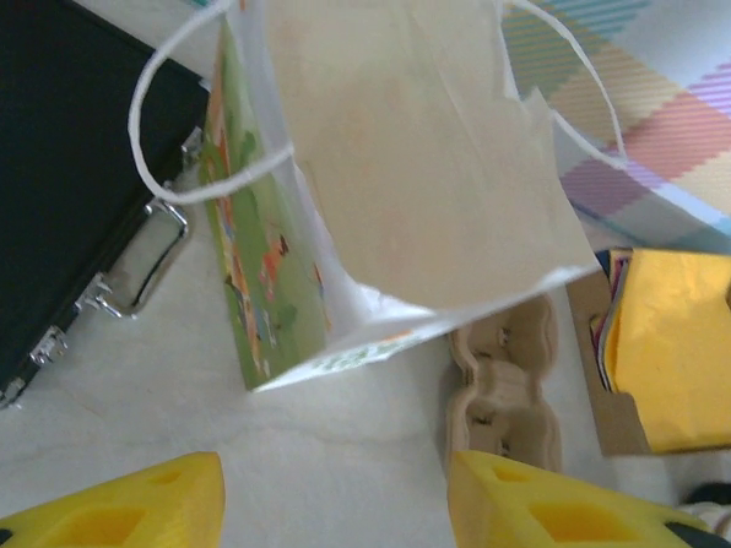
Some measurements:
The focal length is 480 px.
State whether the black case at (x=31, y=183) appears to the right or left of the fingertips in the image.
left

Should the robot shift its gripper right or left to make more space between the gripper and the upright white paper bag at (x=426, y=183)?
left

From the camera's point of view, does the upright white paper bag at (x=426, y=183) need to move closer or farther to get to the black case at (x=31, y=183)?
farther

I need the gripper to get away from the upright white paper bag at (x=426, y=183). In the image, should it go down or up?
down

